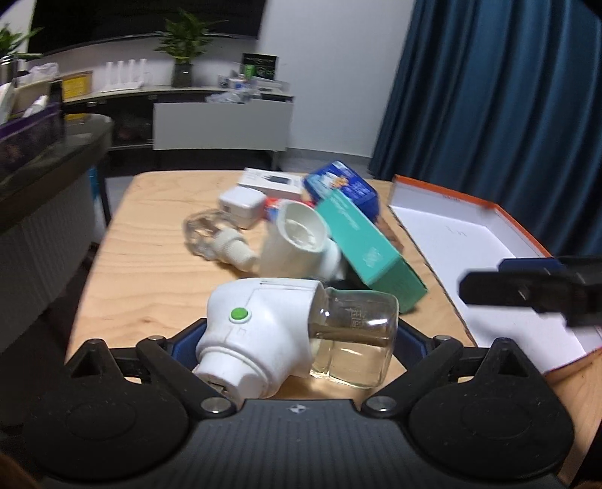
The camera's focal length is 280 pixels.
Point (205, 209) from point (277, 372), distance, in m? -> approx. 0.272 m
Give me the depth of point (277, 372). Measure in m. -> approx. 0.108 m
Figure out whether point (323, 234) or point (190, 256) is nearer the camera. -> point (323, 234)
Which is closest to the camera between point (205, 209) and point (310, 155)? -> point (205, 209)
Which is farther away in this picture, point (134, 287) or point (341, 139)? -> point (341, 139)
